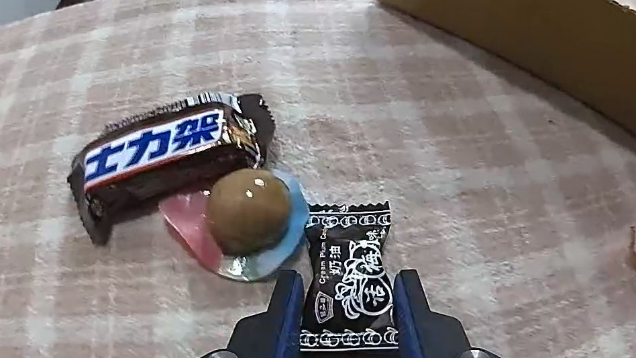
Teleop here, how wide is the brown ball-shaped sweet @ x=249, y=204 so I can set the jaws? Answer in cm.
roughly 2.6 cm
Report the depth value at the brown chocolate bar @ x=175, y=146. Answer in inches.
roughly 5.0 in
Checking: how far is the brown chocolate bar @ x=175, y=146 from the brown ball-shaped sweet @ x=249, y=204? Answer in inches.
roughly 1.3 in
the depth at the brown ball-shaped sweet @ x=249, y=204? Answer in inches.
roughly 4.8 in
